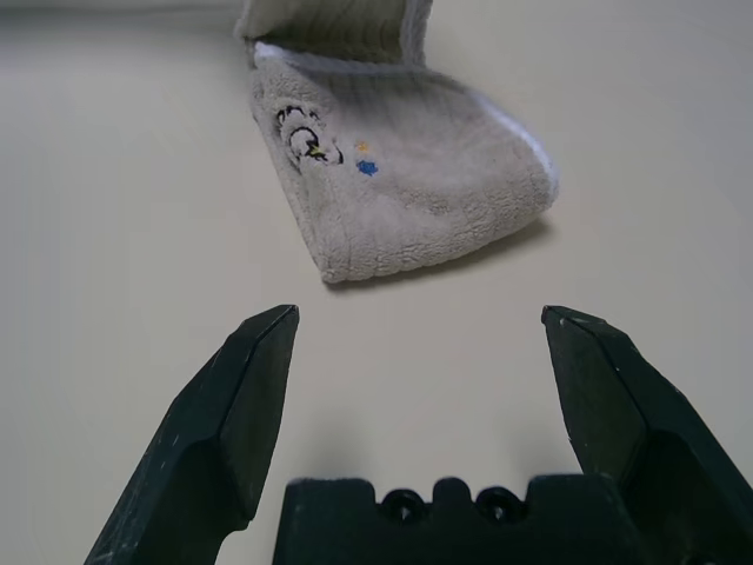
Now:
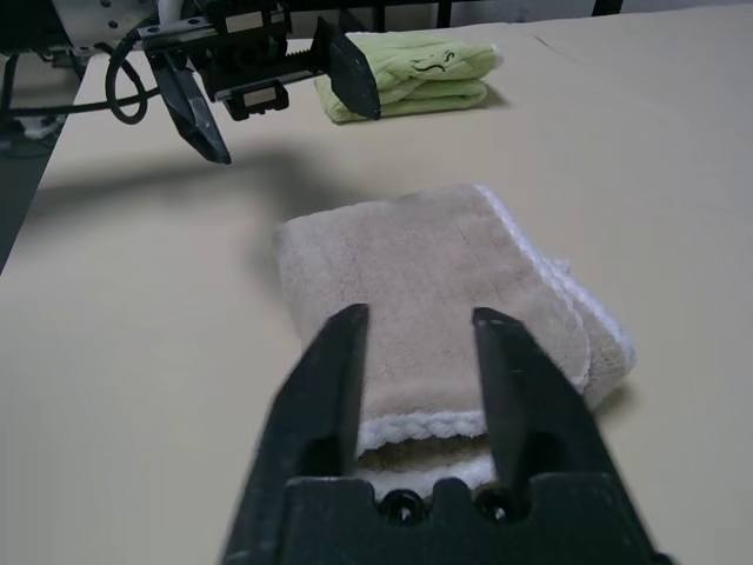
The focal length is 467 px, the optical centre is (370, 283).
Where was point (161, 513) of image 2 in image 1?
[134, 277]
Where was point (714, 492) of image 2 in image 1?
[603, 294]
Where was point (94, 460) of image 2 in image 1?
[62, 234]
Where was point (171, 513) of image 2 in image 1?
[143, 278]
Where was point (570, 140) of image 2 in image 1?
[522, 22]
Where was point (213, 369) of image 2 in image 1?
[176, 170]
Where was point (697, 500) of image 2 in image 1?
[589, 298]
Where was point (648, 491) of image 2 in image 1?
[555, 290]
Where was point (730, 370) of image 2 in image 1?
[629, 216]
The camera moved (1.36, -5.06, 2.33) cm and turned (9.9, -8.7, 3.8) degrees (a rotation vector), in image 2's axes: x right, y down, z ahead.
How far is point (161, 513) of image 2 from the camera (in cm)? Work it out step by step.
In image 1: (134, 277)
Lens distortion: small
With the camera's turn undone = (134, 277) rotated by (-9.9, 8.7, -3.8) degrees = (217, 369)
Disparity in y = 369 - 513 = -144 px
Pixels from centre = 369 - 283 = 86 px
Depth = (focal length * move down - pixels from centre * move ahead) / disparity = (467 * (-5.06) - 86 * 2.33) / (-144) = (-2363.02 - 200.38) / (-144) = -2563.4 / (-144) = 17.8 cm
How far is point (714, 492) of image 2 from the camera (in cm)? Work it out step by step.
In image 1: (603, 294)
Lens distortion: small
With the camera's turn undone = (603, 294) rotated by (-9.9, 8.7, -3.8) degrees = (708, 361)
Disparity in y = 361 - 492 = -131 px
Pixels from centre = 361 - 283 = 78 px
Depth = (focal length * move down - pixels from centre * move ahead) / disparity = (467 * (-5.06) - 78 * 2.33) / (-131) = (-2363.02 - 181.74) / (-131) = -2544.76 / (-131) = 19.4 cm
